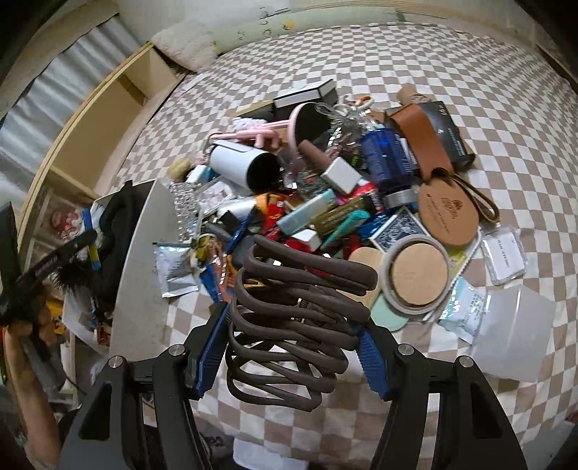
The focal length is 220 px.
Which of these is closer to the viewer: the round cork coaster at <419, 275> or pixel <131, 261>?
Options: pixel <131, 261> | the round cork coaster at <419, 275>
the round cork coaster at <419, 275>
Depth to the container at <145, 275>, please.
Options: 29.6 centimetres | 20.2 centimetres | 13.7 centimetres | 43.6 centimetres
29.6 centimetres
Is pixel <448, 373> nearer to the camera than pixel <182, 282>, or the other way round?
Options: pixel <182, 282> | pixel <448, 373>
pixel <448, 373>
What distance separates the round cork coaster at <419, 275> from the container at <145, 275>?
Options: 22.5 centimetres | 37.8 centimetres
37.8 centimetres
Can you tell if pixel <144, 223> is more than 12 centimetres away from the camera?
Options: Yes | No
Yes
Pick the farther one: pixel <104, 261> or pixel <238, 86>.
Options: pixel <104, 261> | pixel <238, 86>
pixel <238, 86>
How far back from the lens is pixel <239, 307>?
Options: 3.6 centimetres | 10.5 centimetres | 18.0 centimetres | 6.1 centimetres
10.5 centimetres
